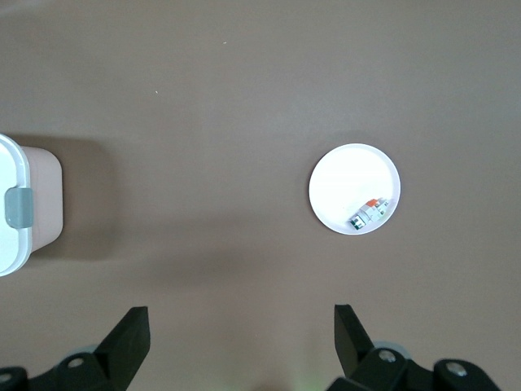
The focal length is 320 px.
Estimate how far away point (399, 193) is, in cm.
63.6
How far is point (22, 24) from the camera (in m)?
0.614
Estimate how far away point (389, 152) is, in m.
0.643
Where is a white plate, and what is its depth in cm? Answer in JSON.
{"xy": [346, 176], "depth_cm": 64.4}
